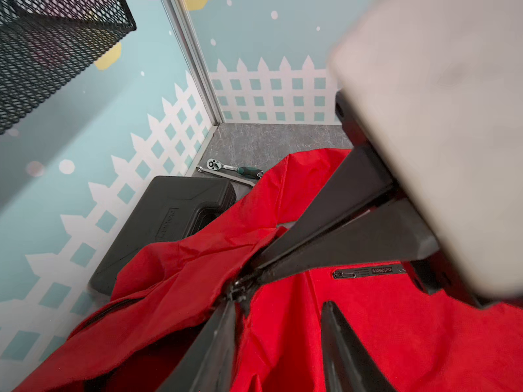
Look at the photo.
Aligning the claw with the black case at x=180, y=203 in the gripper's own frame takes 19.3 centimetres to the left and 13.4 centimetres down.
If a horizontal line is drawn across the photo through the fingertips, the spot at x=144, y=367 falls below it.
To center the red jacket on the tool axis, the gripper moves 21.8 centimetres to the right and 22.0 centimetres down.
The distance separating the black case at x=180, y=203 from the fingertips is 39.9 centimetres.
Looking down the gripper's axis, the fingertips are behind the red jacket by 11.3 centimetres.
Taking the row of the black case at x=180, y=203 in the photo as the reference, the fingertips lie below it.
